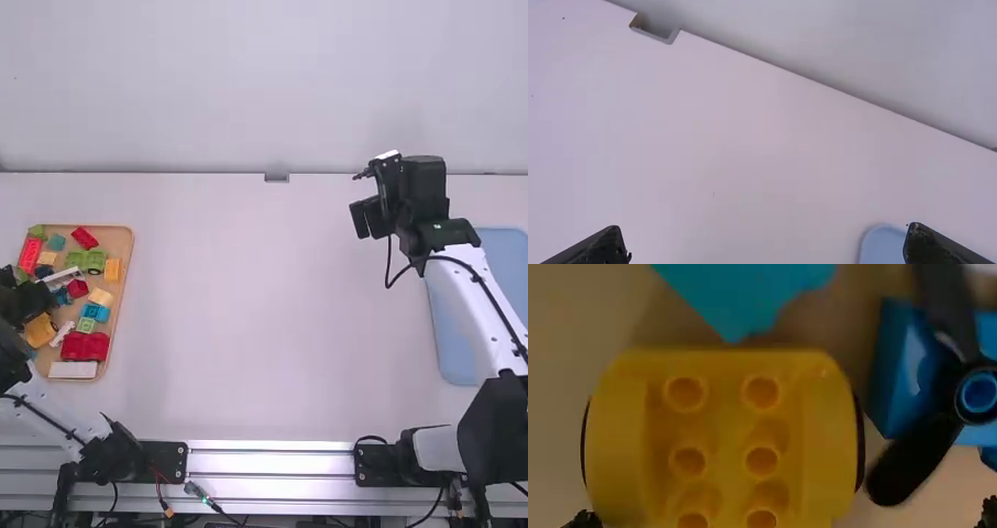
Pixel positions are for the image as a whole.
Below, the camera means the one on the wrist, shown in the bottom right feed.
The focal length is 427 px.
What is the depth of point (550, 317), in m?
0.108
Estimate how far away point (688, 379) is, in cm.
8.3
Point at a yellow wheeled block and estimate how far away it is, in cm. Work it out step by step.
Position in the image: (752, 488)
Opposite edges: (589, 493), (853, 493)
Span in pixels = 853 - 589 = 264 px
Real span ≈ 5.3 cm
Depth = focal length × real span / span in pixels = 427 × 5.3 / 264 = 8.6 cm
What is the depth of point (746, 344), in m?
0.114
